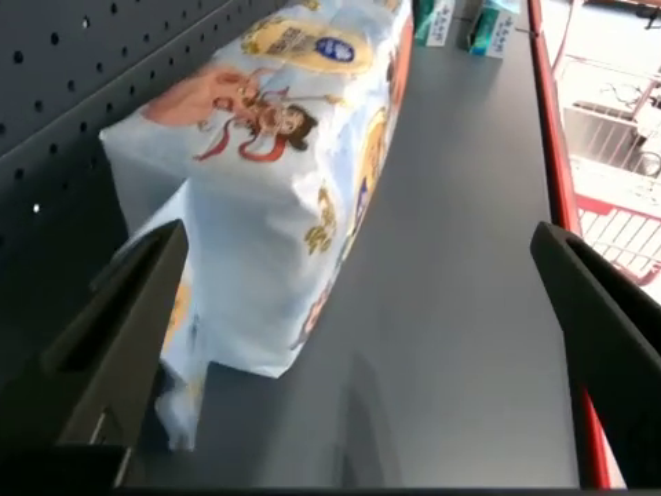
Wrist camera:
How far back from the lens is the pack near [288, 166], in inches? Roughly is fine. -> I'd say 6in.
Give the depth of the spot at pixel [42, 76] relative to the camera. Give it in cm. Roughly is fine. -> About 22cm.
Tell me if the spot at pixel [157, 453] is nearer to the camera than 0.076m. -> No
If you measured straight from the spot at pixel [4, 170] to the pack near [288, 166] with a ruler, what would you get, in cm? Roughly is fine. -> 16cm or so.
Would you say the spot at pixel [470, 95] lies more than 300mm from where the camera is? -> Yes
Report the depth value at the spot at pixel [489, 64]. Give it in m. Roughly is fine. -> Approximately 0.49m.
